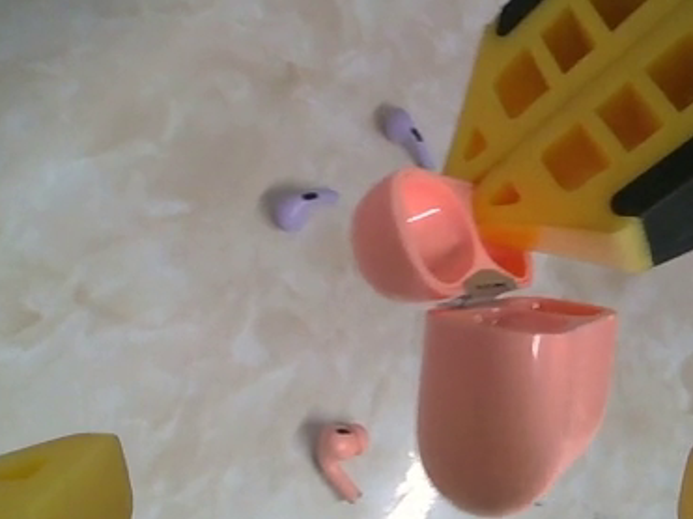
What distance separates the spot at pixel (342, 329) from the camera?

32.4 cm

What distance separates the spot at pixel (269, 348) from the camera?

30.8 cm

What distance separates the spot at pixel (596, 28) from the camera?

12.4 cm

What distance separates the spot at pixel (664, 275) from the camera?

41.9 cm

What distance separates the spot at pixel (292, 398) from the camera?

30.8 cm

